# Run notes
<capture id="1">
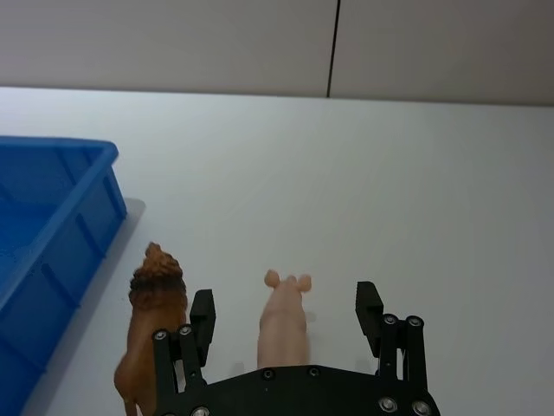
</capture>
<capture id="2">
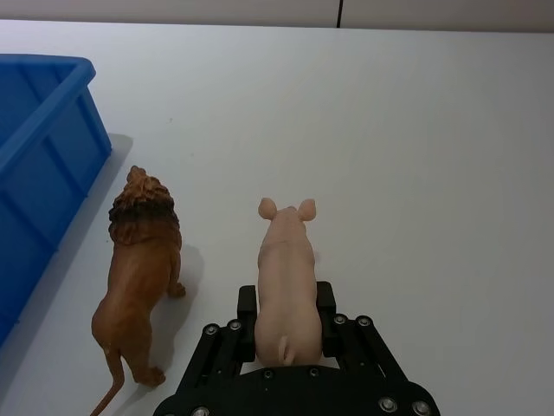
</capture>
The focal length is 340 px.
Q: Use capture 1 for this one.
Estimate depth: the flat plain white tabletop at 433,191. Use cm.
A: Its depth is about 36.3 centimeters.
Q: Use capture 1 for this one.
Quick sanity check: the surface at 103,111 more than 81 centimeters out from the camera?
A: no
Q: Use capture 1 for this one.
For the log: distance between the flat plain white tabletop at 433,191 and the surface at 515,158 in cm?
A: roughly 13.5 centimeters
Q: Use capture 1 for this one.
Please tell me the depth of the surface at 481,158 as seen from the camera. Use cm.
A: The surface at 481,158 sits about 40.5 centimeters away.
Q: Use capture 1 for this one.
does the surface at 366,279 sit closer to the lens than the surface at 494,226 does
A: yes
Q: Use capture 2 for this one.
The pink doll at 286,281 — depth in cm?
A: Somewhere near 15.5 centimeters.
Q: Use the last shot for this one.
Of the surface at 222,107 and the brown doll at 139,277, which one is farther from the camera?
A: The surface at 222,107, it's more distant.
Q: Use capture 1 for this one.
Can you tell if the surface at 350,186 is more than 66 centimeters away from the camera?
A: no
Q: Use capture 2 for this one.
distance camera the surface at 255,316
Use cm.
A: Depth: 15.4 centimeters.
